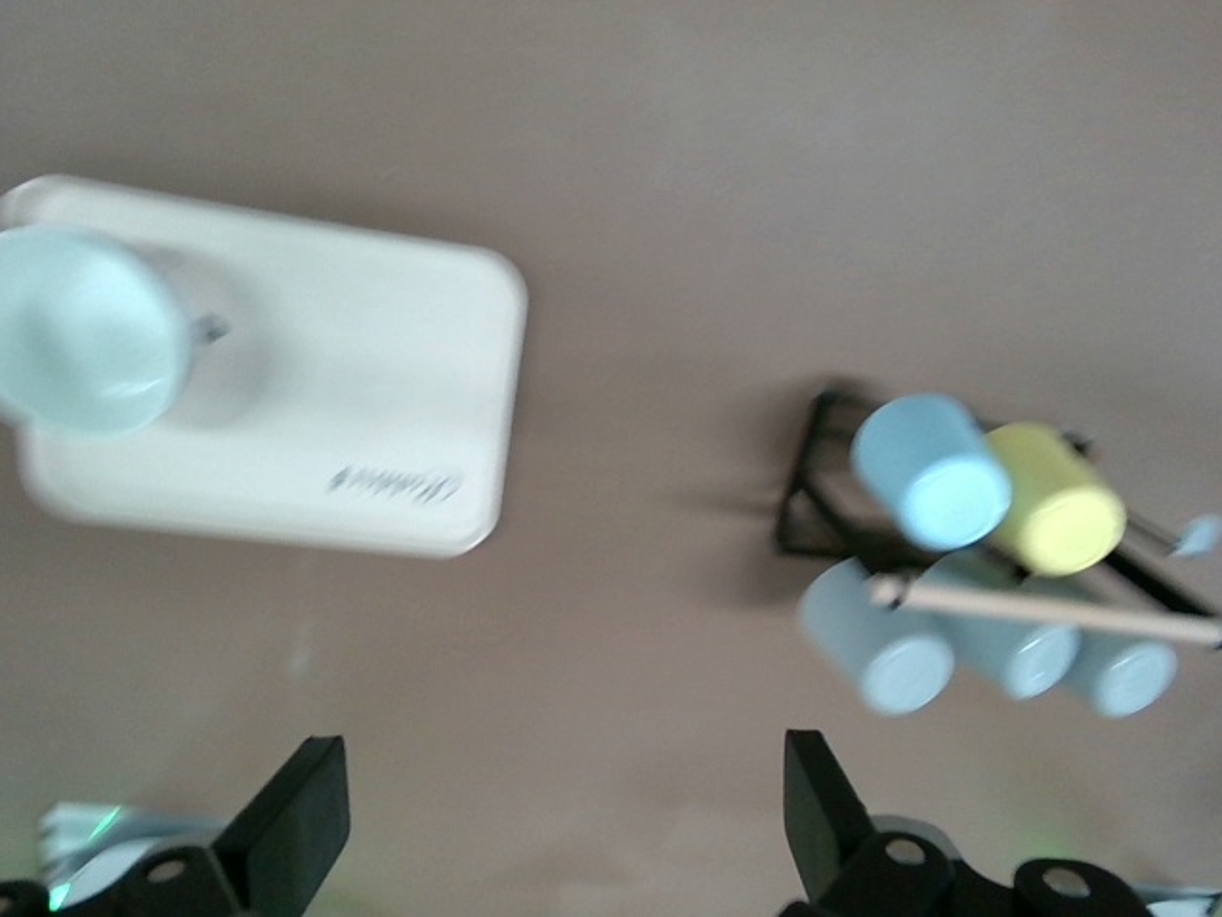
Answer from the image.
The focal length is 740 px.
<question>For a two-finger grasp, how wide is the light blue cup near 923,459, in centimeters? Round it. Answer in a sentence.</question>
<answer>Side to side, the width of the light blue cup near 923,459 is about 7 cm.</answer>
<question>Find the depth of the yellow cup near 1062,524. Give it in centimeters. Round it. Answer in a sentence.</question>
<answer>The range from the camera to the yellow cup near 1062,524 is 42 cm.</answer>
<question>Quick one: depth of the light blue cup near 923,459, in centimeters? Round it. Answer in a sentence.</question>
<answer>The light blue cup near 923,459 is at a depth of 41 cm.</answer>
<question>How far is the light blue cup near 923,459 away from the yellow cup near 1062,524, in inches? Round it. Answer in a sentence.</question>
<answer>Going straight from the light blue cup near 923,459 to the yellow cup near 1062,524 covers 4 in.</answer>
